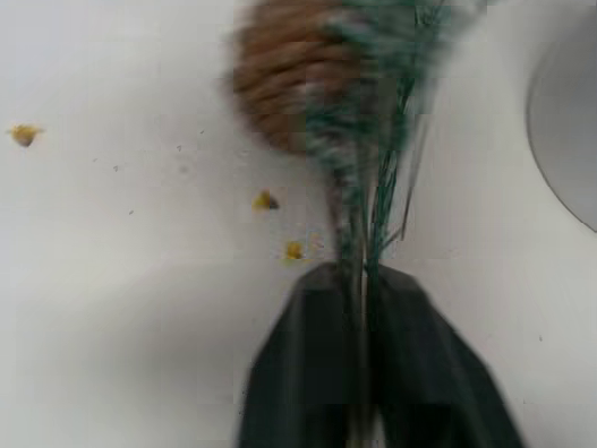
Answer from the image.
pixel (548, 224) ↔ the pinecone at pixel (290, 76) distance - 8.8 centimetres
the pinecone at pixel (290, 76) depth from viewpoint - 9.8 centimetres
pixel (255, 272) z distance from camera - 11.6 centimetres
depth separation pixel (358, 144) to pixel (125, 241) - 2.2 centimetres
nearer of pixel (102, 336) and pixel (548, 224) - pixel (102, 336)
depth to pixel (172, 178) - 12.5 centimetres
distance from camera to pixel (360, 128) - 9.6 centimetres
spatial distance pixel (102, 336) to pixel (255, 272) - 4.1 centimetres
